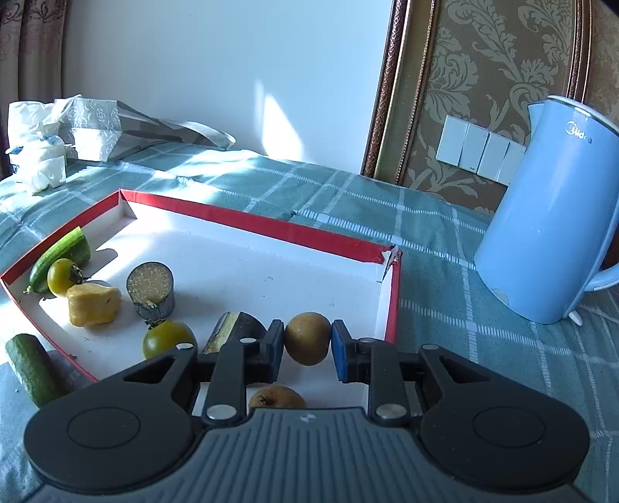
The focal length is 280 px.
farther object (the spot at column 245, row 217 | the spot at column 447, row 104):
the spot at column 447, row 104
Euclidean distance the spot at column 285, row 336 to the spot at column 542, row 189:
11in
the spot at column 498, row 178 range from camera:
18in
